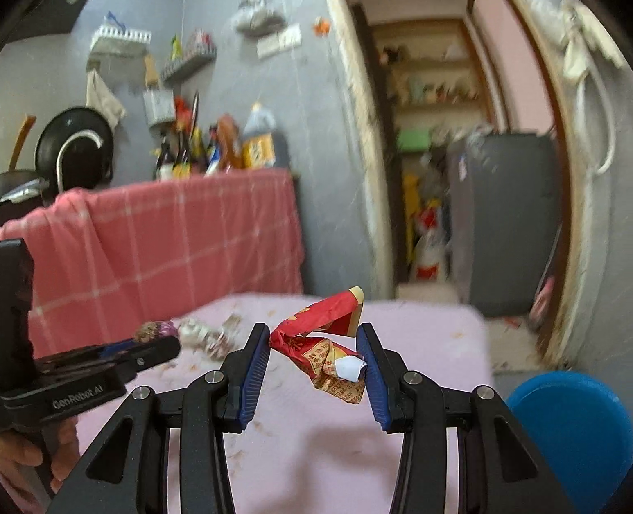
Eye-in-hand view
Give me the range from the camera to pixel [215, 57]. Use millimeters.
Approx. 732 millimeters
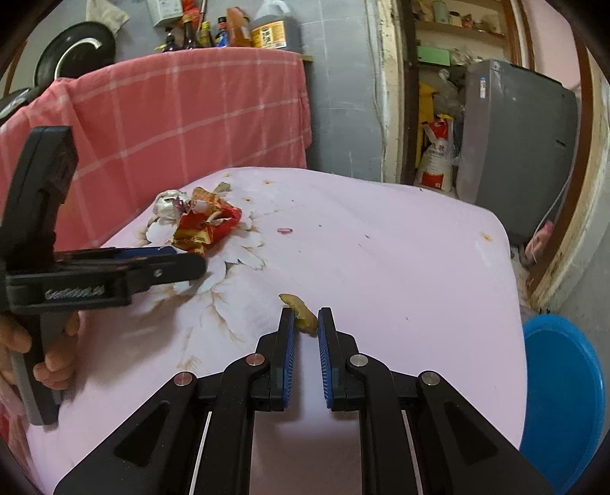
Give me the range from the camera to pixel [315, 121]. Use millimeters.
Approx. 633 millimeters
